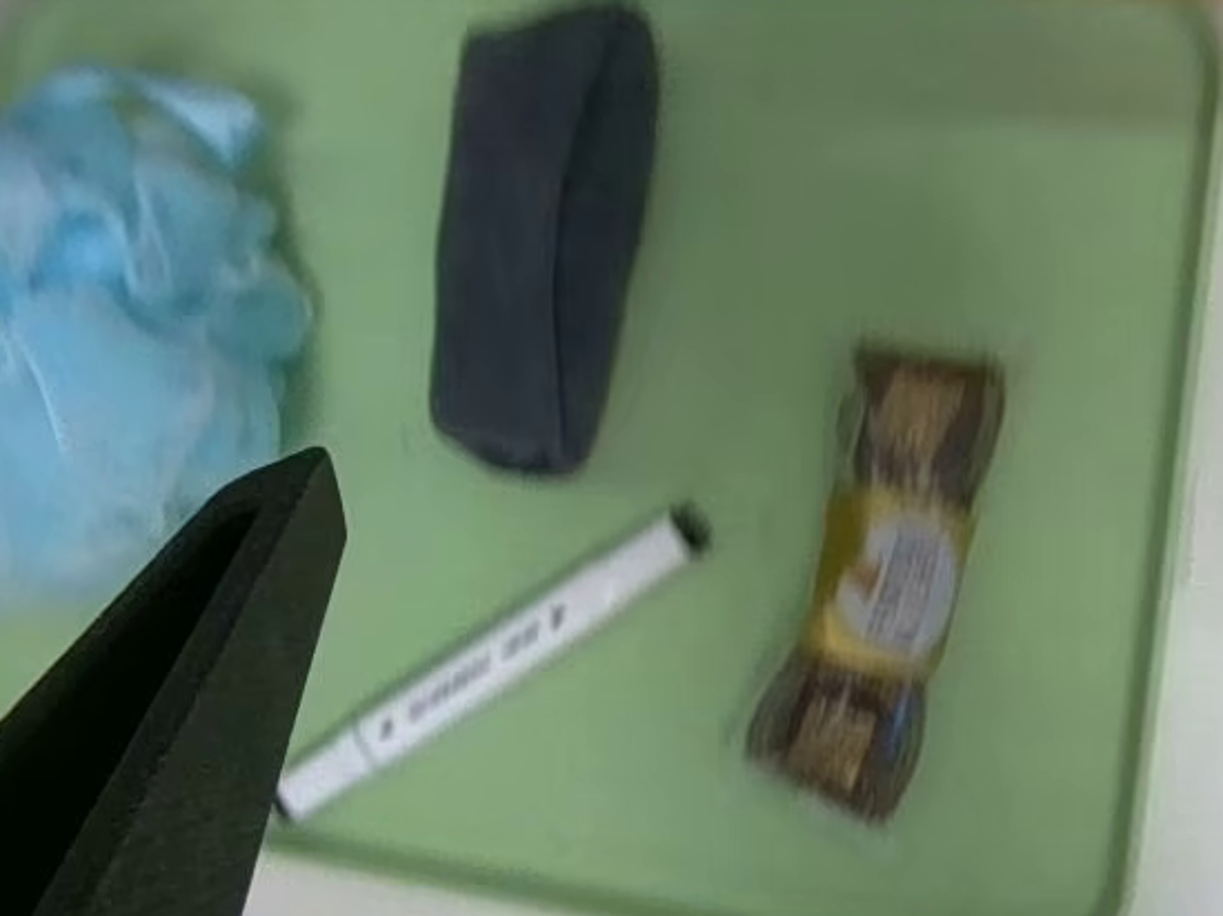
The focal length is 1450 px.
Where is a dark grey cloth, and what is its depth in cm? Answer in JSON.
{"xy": [559, 76], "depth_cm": 37.2}
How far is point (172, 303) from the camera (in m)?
0.37
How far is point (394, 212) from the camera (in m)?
0.43
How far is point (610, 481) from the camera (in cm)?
41.2
